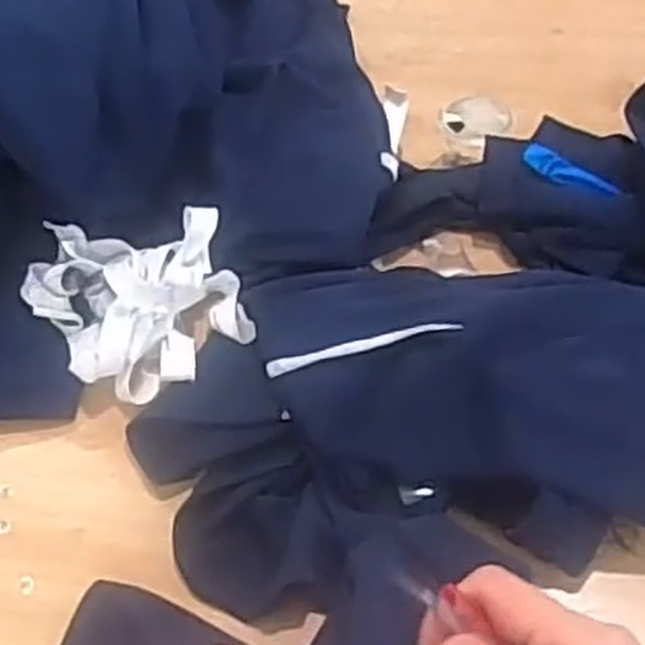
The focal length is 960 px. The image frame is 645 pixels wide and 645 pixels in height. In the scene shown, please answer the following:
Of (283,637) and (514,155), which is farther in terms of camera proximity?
(514,155)

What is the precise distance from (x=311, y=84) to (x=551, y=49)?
271 millimetres

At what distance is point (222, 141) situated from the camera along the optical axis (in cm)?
68.3

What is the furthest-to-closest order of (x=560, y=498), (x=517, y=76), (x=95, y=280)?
1. (x=517, y=76)
2. (x=95, y=280)
3. (x=560, y=498)

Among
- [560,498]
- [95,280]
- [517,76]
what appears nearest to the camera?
[560,498]

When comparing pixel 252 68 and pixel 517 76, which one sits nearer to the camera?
pixel 252 68

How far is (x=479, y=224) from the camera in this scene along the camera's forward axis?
2.492 ft

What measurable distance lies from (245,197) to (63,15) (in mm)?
174

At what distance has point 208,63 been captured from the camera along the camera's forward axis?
63.0 centimetres

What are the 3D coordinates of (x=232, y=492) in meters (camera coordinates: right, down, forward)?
(-0.058, 0.109, 0.619)

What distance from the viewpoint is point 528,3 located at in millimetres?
904

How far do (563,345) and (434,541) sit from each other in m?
0.140

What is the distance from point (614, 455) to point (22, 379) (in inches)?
15.63

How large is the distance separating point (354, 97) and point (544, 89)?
19.1cm

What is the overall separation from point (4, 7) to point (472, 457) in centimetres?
40.3

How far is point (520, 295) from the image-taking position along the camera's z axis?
24.43 inches

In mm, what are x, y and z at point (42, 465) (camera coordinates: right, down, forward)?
(-189, 96, 645)

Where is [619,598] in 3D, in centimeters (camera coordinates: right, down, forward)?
(17.4, 16.2, 57.5)

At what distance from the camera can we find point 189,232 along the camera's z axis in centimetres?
66.1

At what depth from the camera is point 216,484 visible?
62.4 cm

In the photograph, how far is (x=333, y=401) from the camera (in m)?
0.615

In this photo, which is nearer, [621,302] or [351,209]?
[621,302]

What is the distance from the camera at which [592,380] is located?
572 mm
